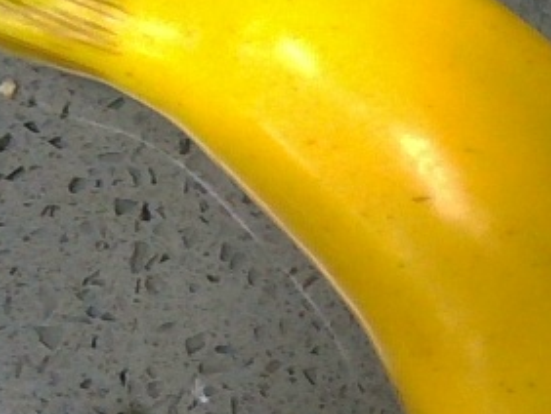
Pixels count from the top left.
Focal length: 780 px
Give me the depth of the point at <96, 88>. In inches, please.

4.3 inches.

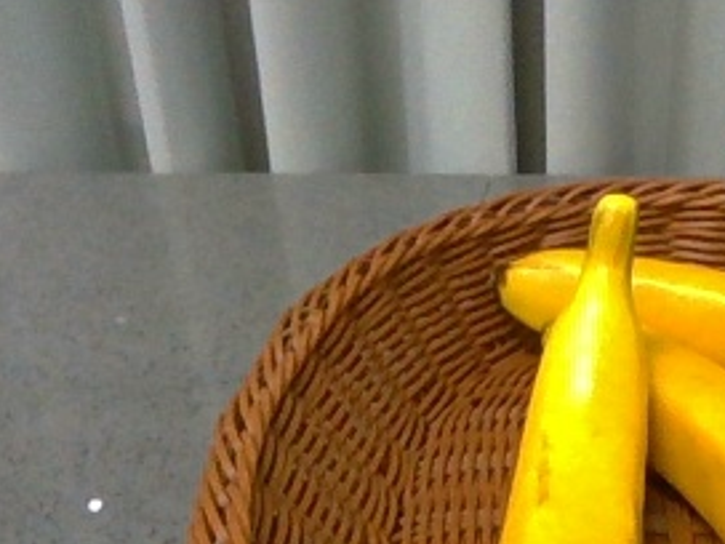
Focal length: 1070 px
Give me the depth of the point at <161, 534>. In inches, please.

14.2 inches.

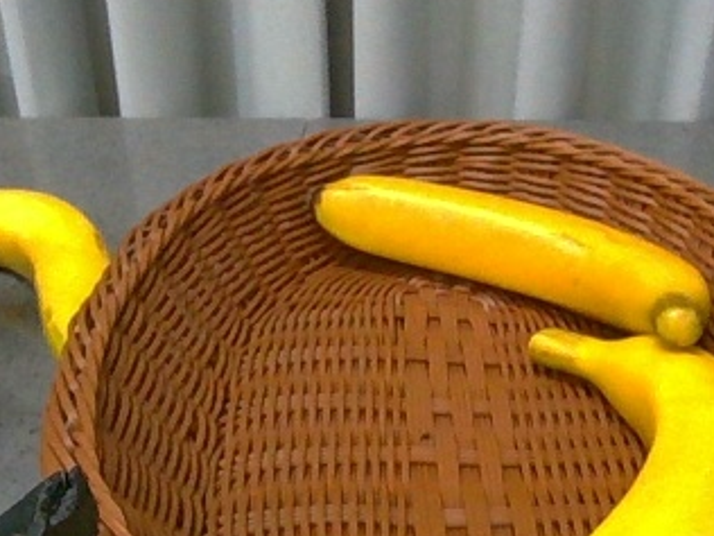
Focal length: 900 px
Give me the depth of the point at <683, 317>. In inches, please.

12.0 inches.

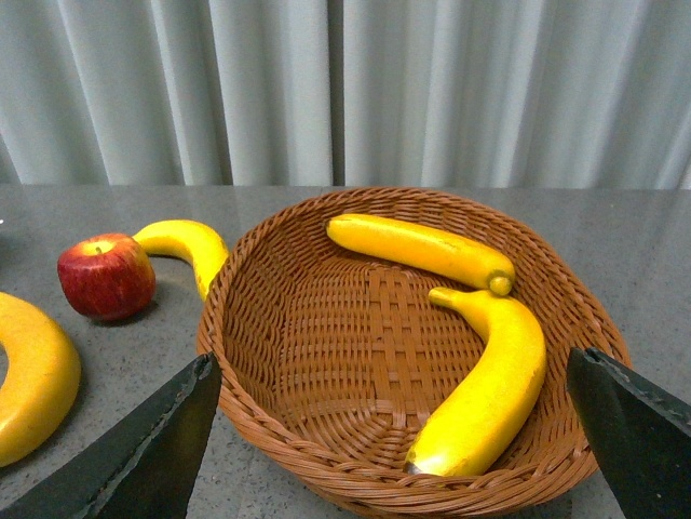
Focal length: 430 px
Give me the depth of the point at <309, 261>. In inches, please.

16.0 inches.

